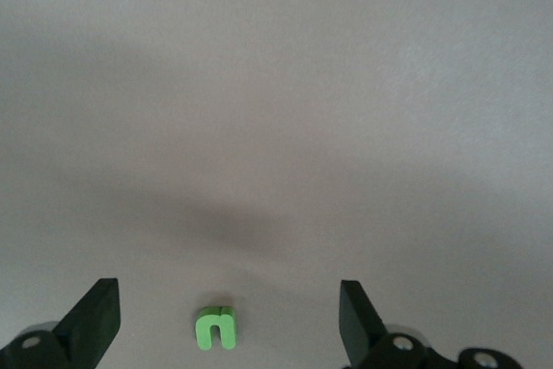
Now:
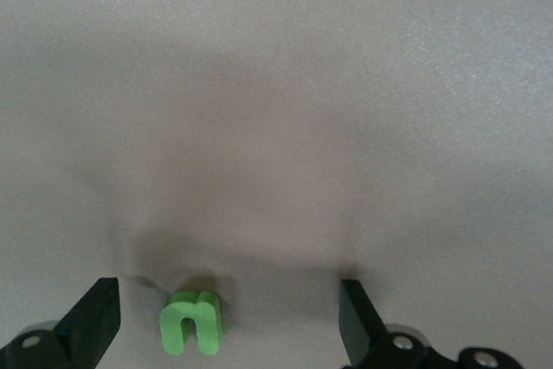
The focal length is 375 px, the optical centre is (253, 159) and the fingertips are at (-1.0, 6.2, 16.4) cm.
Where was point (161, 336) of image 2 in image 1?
[196, 338]
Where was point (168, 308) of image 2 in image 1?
[201, 319]
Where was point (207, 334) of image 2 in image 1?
[228, 335]
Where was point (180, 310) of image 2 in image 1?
[209, 320]
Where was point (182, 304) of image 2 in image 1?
[211, 316]
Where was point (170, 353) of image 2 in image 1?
[201, 348]
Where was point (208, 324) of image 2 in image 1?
[228, 329]
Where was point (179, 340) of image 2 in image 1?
[208, 340]
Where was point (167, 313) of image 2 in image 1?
[200, 322]
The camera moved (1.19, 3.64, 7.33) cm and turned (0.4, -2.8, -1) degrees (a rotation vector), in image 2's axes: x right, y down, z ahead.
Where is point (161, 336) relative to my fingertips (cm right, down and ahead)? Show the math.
Same point in image 1: (196, 338)
Lens distortion: small
Corrected for the turn = (196, 338) rotated by (-0.4, 2.8, 1) degrees = (211, 339)
Disparity in x = 211 − 161 = 50 px
Pixels from centre = 211 − 253 = -42 px
Depth = (focal length × move right − pixels from centre × move ahead) / disparity = (375 × 1.19 − (-42) × 7.33) / 50 = (446.25 − (-307.86)) / 50 = 754.11 / 50 = 15.1 cm
Right of the camera = (x − centre x) × depth / focal length = (161 − 253) × 15.1 / 375 = -3.7 cm
Down from the camera = (y − centre y) × depth / focal length = (336 − 159) × 15.1 / 375 = 7.1 cm
From the fingertips = (right, down, depth) − fingertips = (-3.7, 7.1, 15.1) − (-1.0, 6.2, 16.4) = (-2.7, 0.9, -1.3) cm
Between the fingers? maybe
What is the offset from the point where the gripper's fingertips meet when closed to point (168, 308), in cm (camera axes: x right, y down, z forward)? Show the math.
Same point in image 1: (201, 319)
Lens distortion: small
Corrected for the turn = (201, 319) rotated by (-0.4, 2.8, 1) degrees = (217, 320)
Disparity in x = 217 − 168 = 49 px
Pixels from centre = 217 − 253 = -36 px
Depth = (focal length × move right − pixels from centre × move ahead) / disparity = (375 × 1.19 − (-36) × 7.33) / 49 = (446.25 − (-263.88)) / 49 = 710.13 / 49 = 14.5 cm
Right of the camera = (x − centre x) × depth / focal length = (168 − 253) × 14.5 / 375 = -3.3 cm
Down from the camera = (y − centre y) × depth / focal length = (308 − 159) × 14.5 / 375 = 5.8 cm
From the fingertips = (right, down, depth) − fingertips = (-3.3, 5.8, 14.5) − (-1.0, 6.2, 16.4) = (-2.3, -0.4, -1.9) cm
Between the fingers? maybe
